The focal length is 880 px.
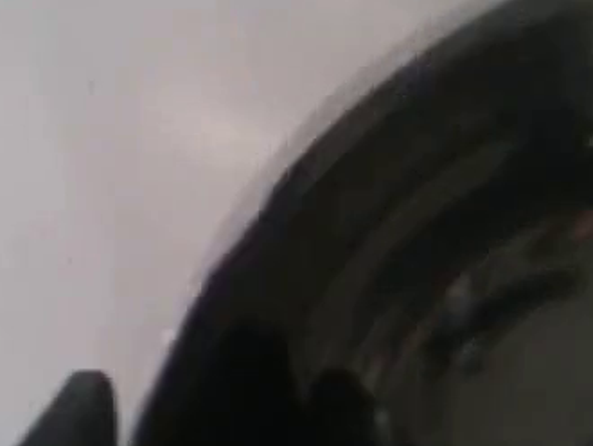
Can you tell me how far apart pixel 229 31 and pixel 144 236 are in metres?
0.036

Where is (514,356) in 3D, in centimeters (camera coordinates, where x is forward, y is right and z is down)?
(13.0, 3.0, 1.9)

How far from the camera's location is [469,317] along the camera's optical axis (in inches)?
5.03

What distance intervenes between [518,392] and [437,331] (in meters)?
0.015

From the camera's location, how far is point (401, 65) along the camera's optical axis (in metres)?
0.147

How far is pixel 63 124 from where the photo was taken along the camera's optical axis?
14.0 centimetres

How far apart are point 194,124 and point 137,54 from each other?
15mm

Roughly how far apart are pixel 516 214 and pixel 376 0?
43 mm

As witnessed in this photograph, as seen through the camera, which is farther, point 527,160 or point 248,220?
point 248,220

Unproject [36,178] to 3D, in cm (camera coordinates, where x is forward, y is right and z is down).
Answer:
(14.0, -4.2, -0.7)

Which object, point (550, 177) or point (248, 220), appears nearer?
point (550, 177)

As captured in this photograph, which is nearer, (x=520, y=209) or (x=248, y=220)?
(x=520, y=209)

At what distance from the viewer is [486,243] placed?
0.415 ft

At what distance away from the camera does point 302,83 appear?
0.476ft

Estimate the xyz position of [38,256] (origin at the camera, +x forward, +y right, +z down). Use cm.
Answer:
(14.3, -4.2, 0.6)

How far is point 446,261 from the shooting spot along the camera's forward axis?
0.126 meters

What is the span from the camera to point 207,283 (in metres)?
0.147

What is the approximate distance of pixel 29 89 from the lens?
13.8 cm

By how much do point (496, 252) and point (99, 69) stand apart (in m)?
0.067

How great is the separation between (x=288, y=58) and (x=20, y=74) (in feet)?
0.142

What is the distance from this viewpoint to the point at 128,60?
0.458 feet
